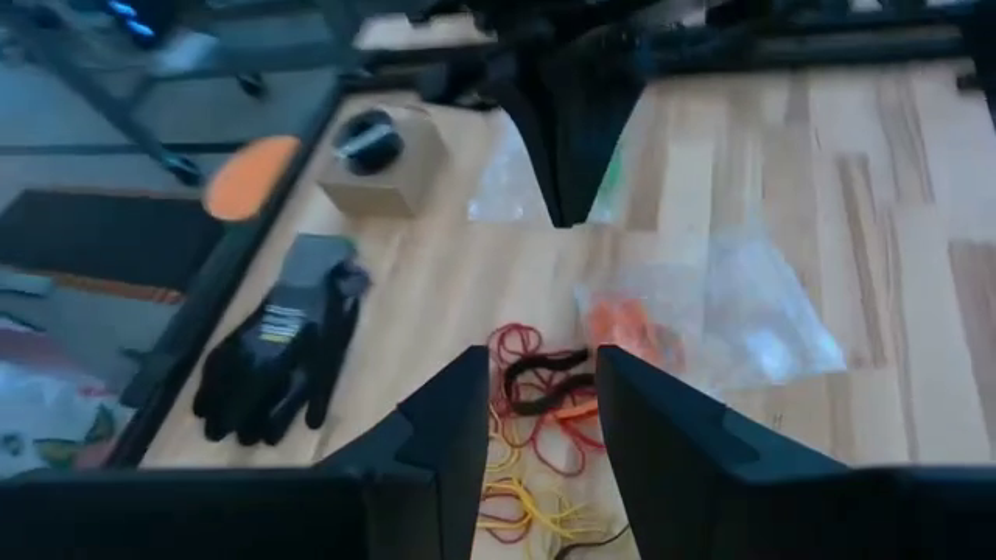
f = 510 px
1. In the real world, how long is the black glove @ (280, 350)?
22.2cm.
2. what is distance of the black glove @ (280, 350) to the camera
49.2cm.
3. How far from the camera would you say the small cardboard box @ (371, 195) is?
54.4cm.
